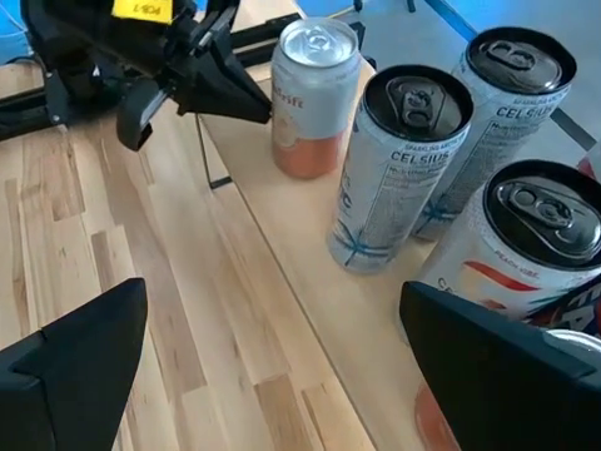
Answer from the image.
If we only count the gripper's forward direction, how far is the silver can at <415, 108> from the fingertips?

about 11.5 cm

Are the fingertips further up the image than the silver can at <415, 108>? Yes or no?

no

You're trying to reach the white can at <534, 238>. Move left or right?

right

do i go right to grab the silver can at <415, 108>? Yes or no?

yes

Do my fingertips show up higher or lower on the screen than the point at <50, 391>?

higher

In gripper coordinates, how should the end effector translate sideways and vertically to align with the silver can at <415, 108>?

right 7.4 cm; up 4.0 cm

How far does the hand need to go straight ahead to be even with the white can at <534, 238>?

about 5.7 cm

